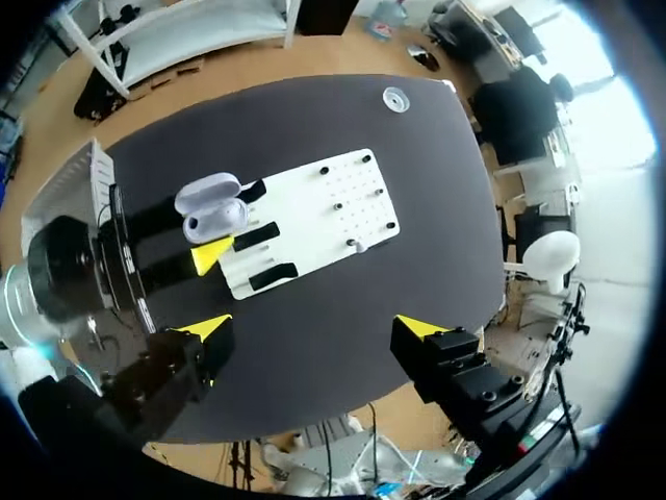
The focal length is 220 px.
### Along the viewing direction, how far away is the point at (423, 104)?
15.6 in

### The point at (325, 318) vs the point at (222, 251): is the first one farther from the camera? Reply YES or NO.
YES

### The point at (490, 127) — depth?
42.7 in

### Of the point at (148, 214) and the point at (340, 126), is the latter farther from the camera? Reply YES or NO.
YES

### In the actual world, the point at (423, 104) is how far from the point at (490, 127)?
52.7 in

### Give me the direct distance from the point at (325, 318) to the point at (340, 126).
12.9 in

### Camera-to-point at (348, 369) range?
14.1 in

